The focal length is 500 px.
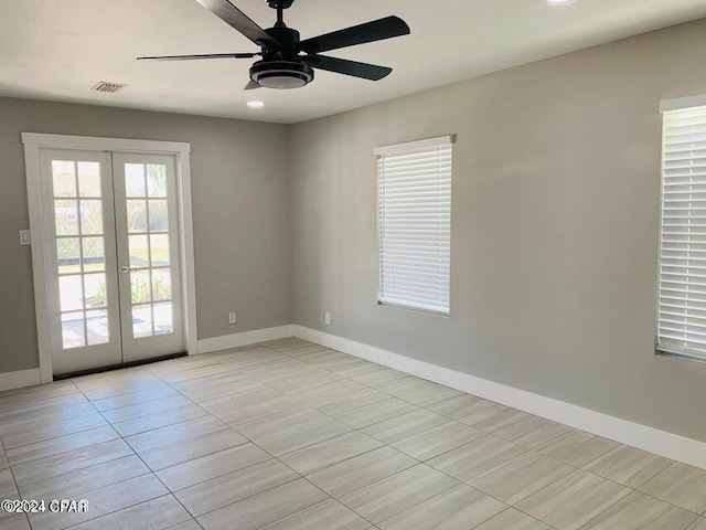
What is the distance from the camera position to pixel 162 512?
2611 mm

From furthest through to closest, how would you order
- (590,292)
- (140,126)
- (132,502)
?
(140,126) → (590,292) → (132,502)

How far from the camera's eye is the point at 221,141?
18.5ft

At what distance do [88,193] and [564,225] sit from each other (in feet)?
14.1

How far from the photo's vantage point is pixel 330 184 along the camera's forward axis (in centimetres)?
561

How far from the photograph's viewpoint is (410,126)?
4582mm

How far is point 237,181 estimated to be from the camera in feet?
19.0

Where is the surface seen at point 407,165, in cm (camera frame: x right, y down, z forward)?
(51, -92, 467)

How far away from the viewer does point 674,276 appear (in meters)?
3.06

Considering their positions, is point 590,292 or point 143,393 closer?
point 590,292

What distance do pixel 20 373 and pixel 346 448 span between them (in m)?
3.25

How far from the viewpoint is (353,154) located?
207 inches

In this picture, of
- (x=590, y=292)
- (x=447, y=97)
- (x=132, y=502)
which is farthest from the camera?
(x=447, y=97)

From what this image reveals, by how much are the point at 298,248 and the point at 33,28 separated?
3.76 meters

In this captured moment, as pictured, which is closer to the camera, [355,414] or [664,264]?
[664,264]

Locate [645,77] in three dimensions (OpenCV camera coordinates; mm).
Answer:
(1784, -1139, 3072)

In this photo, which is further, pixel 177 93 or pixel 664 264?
pixel 177 93

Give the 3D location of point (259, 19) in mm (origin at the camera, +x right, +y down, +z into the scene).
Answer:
(-500, -1317, 2705)

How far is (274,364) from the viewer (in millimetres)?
5168

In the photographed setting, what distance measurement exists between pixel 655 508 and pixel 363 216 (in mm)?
3460

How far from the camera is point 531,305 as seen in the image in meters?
3.76

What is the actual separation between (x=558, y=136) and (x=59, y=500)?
3.82 metres

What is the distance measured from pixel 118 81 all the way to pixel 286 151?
246cm
